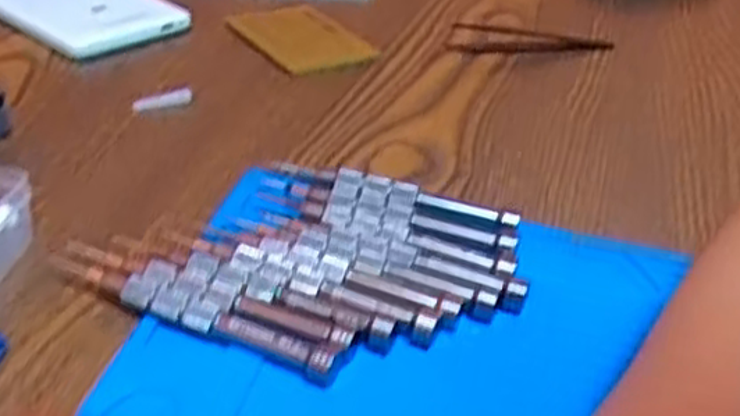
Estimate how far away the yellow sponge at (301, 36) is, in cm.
50.2
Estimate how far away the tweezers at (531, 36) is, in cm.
53.0
